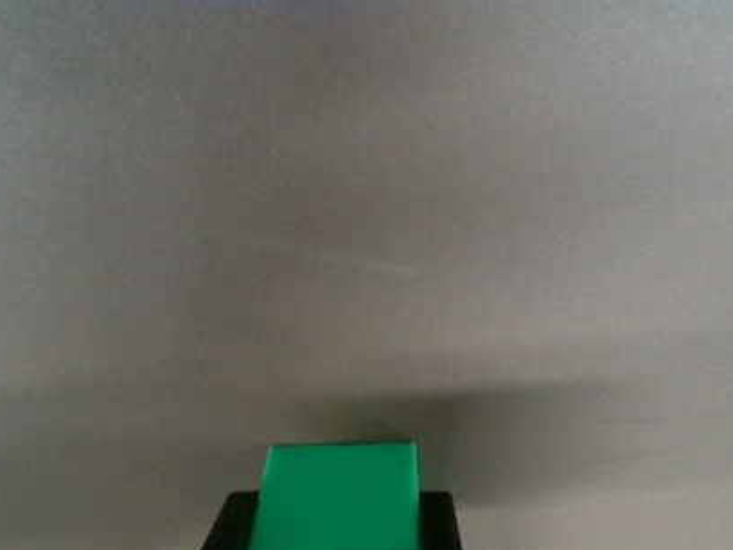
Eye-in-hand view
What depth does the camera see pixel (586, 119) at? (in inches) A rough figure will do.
Around 5 inches
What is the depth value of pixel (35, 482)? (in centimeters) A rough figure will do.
Around 17 centimeters
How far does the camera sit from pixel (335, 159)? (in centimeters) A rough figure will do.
Around 14 centimeters
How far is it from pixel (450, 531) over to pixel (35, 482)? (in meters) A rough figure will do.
Around 0.11 meters
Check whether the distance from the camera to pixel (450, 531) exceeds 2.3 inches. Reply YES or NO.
YES
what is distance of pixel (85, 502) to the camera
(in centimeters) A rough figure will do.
Around 18 centimeters
